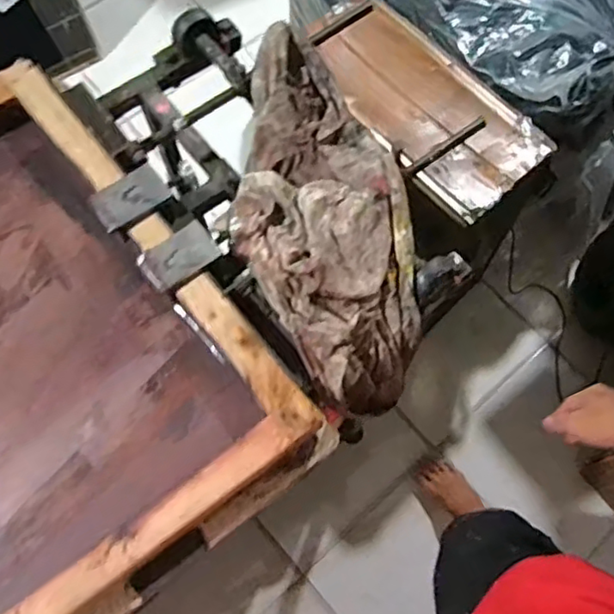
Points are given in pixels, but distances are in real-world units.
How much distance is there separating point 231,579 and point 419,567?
40.5 cm

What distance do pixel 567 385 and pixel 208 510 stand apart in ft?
3.52

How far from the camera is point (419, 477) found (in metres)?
1.34

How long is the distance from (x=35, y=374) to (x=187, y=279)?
193 millimetres

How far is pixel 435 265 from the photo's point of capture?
72.0 cm

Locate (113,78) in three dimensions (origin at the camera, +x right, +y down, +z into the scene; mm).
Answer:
(-543, -650, 1865)

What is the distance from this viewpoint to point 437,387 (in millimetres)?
1431

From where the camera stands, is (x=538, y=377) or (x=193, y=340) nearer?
(x=193, y=340)

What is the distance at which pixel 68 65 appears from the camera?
5.844 ft

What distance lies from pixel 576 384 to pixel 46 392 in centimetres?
116.6

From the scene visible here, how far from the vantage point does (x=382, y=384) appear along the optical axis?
74.4 cm

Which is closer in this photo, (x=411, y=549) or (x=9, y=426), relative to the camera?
(x=9, y=426)

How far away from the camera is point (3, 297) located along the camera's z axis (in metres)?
0.74

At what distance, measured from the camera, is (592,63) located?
1112 millimetres

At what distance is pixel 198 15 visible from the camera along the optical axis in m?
0.85

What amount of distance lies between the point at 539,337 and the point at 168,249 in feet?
3.49

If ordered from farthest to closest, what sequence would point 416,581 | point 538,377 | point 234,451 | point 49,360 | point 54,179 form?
point 538,377 → point 416,581 → point 54,179 → point 49,360 → point 234,451

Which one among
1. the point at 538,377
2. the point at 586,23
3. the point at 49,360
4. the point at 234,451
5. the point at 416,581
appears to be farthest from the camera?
the point at 538,377

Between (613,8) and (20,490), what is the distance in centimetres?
125.1

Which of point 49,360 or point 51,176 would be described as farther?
point 51,176

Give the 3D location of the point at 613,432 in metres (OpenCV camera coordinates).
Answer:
(0.304, 0.124, 0.574)

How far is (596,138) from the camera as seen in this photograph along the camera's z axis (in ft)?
4.30

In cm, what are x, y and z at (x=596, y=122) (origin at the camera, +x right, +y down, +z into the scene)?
(63.7, -40.4, 130.5)
